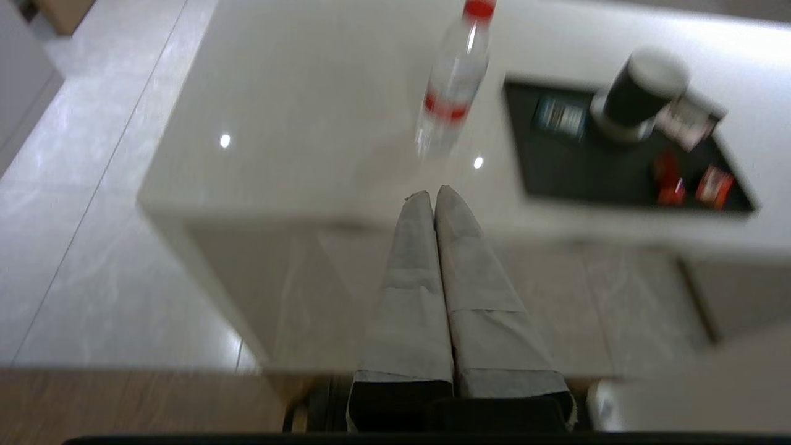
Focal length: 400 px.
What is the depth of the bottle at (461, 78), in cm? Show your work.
Real size ≈ 6.0 cm
Edges: (432, 67), (478, 85)
Apparent size = √((478 - 432)² + (85 - 67)²) = 49 px
Depth = focal length × real size / apparent size = 400 × 6.0 / 49 = 49.0 cm
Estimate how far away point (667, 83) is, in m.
0.566
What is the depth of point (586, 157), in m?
0.605
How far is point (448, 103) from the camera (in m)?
0.499
